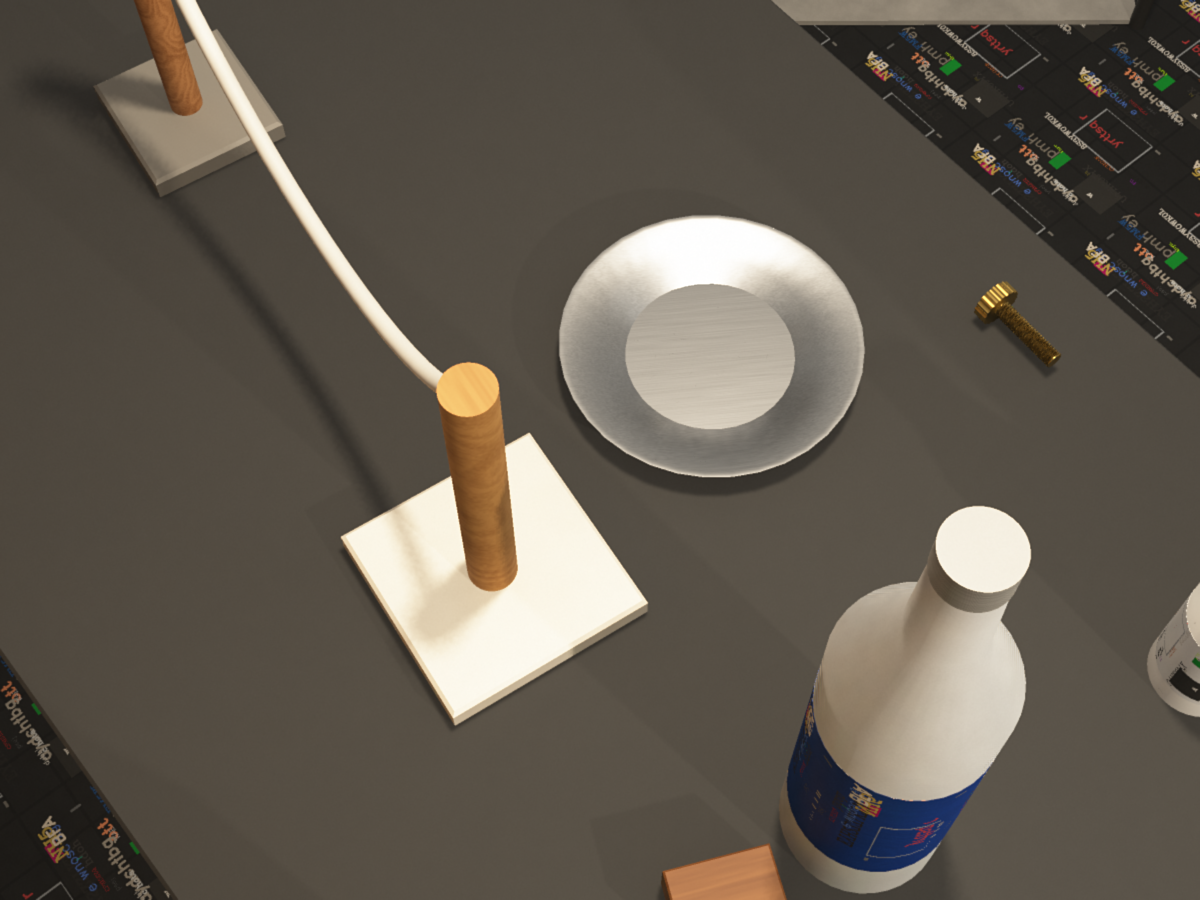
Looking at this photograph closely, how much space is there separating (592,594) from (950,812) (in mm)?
224

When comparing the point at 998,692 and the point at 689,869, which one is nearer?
the point at 998,692

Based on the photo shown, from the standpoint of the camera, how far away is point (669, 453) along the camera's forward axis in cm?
89.4

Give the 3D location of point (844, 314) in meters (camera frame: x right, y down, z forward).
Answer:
(0.130, -0.072, 0.930)

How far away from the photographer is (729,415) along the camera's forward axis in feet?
3.006

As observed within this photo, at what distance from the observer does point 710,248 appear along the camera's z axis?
955mm

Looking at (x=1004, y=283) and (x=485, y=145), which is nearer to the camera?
(x=1004, y=283)

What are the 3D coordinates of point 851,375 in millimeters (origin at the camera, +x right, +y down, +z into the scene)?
(131, -39, 912)

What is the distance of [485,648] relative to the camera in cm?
84.5

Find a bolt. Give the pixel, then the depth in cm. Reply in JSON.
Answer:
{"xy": [1014, 321], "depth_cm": 92.9}

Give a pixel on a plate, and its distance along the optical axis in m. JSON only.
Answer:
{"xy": [711, 346], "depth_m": 0.936}

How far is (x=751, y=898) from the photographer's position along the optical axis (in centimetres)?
78.0

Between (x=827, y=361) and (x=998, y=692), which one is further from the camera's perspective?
(x=827, y=361)

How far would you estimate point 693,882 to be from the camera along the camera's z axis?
2.569ft

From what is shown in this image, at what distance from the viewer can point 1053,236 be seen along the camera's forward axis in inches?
76.68

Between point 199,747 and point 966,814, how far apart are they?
1.200 feet

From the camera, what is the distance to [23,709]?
66.71 inches

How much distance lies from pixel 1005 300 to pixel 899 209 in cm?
8.8

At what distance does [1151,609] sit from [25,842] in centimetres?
115.2
